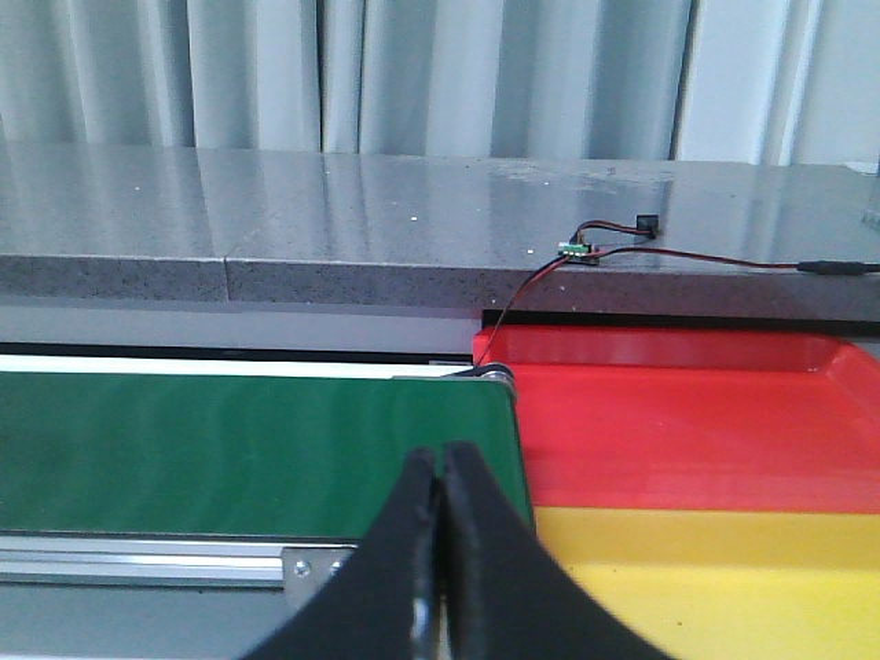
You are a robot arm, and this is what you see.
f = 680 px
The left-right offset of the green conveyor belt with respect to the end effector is 17.4 centimeters left.
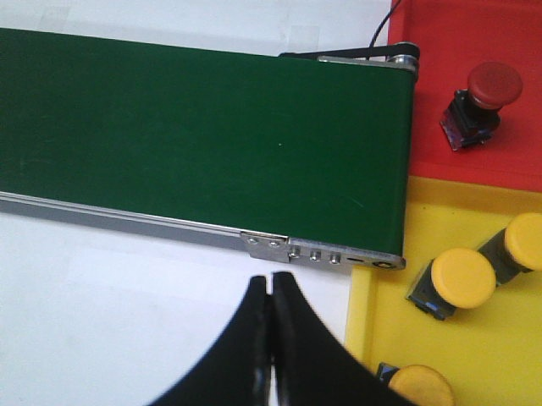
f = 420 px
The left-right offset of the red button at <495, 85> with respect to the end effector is 16.2 centimeters right.
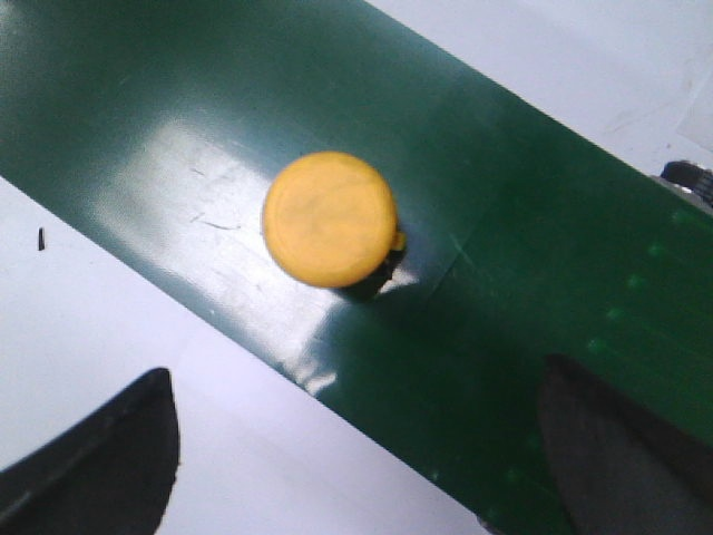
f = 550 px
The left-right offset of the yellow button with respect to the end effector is 0.9 centimeters left.
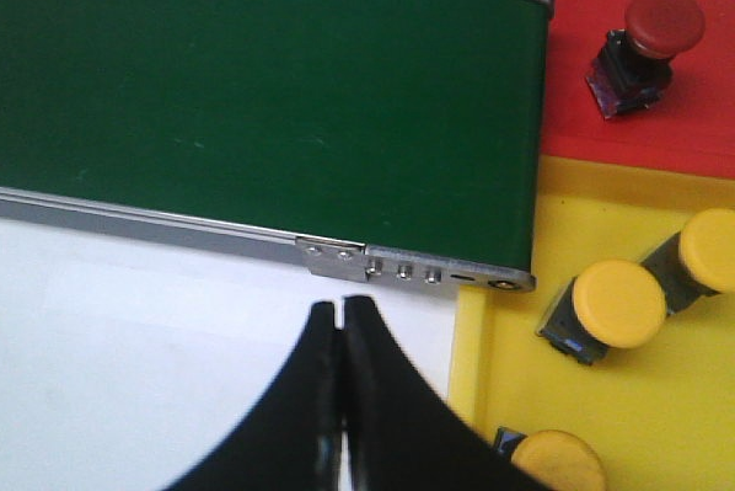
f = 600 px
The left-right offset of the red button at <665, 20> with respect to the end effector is 16.1 centimeters right.
